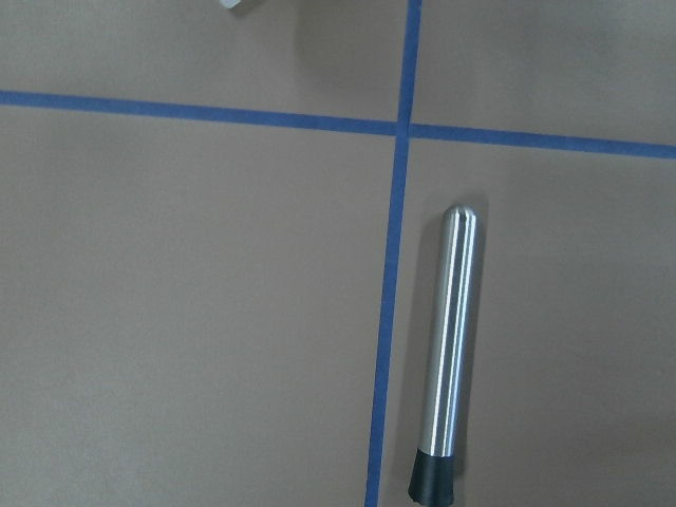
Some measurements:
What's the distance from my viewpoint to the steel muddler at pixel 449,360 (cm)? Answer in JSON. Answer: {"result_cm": 34.1}
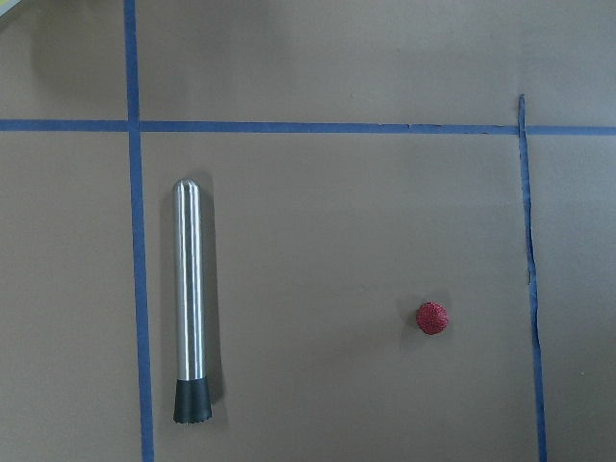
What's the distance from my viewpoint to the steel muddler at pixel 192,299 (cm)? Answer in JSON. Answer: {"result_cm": 38.9}
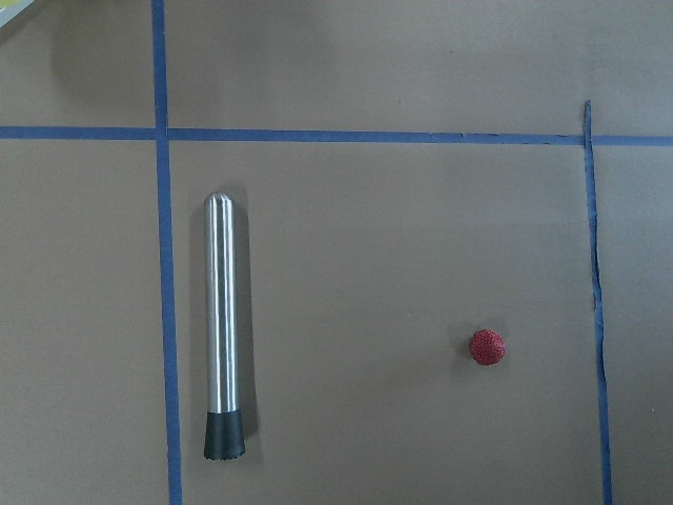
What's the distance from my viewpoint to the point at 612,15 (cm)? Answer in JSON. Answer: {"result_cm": 49.6}
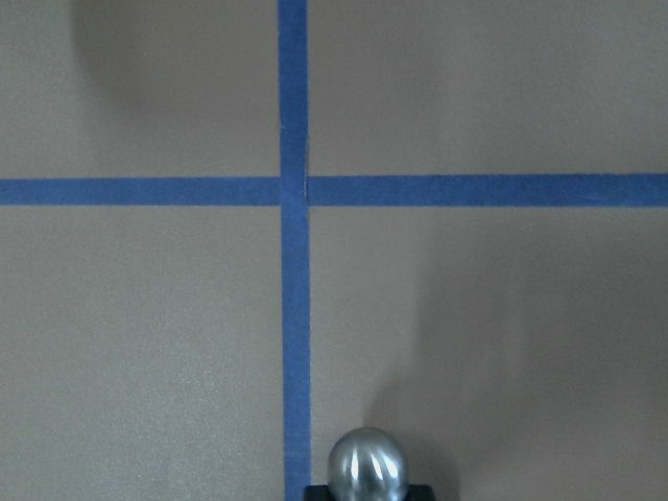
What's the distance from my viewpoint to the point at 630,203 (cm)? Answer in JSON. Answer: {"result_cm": 14.5}
